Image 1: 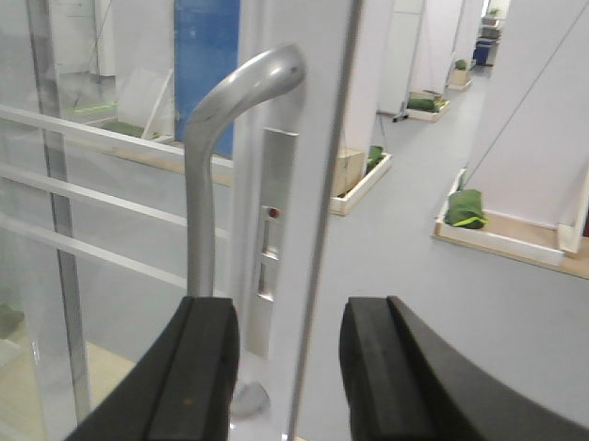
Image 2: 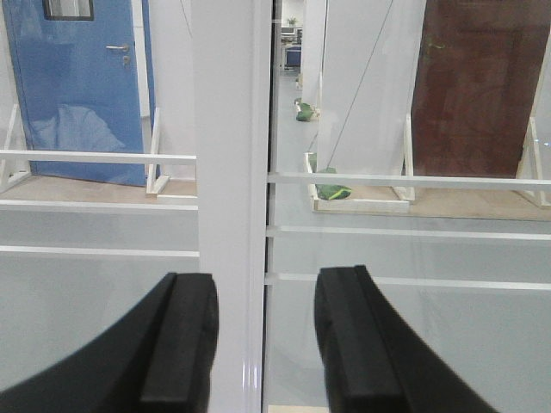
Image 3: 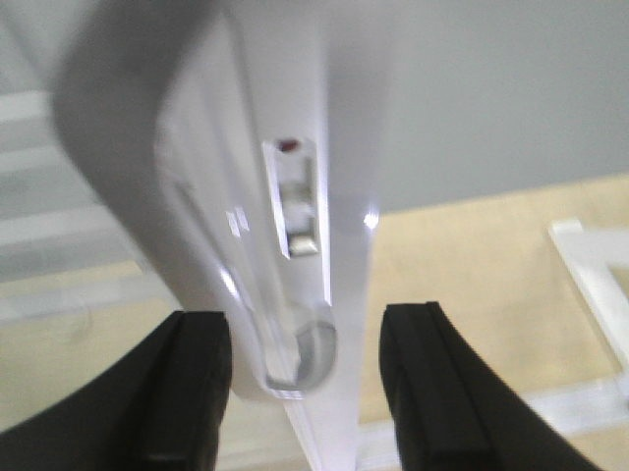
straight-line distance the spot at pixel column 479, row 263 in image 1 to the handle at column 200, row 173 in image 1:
88.3 inches
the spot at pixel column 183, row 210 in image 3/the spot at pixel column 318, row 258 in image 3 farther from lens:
the spot at pixel column 318, row 258 in image 3
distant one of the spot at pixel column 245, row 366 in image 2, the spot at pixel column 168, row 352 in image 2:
the spot at pixel column 245, row 366 in image 2
